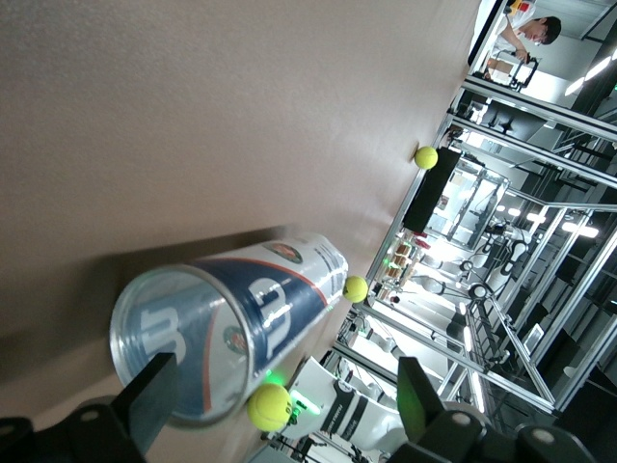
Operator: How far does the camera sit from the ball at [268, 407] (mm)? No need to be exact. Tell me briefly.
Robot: 542 mm from the camera.
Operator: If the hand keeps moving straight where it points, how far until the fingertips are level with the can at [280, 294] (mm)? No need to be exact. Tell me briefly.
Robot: Around 38 mm forward.
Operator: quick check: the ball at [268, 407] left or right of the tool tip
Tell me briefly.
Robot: Left for the ball at [268, 407].
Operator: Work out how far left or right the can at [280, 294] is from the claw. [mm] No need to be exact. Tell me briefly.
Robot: Looks like 6 mm left.
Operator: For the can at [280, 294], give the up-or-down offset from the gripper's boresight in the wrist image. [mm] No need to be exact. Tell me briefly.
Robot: 28 mm up relative to the gripper axis.
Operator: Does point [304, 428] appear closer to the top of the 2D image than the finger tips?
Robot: No.
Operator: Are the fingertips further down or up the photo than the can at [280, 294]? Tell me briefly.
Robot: In the photo, the fingertips appear further down.
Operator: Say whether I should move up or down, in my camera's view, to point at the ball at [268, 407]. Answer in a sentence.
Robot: The gripper should go down.
